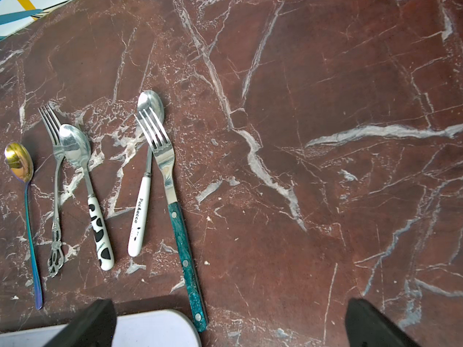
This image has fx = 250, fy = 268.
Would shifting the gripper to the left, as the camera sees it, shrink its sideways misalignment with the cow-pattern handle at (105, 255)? Yes
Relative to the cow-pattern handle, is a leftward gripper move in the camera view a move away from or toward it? Toward
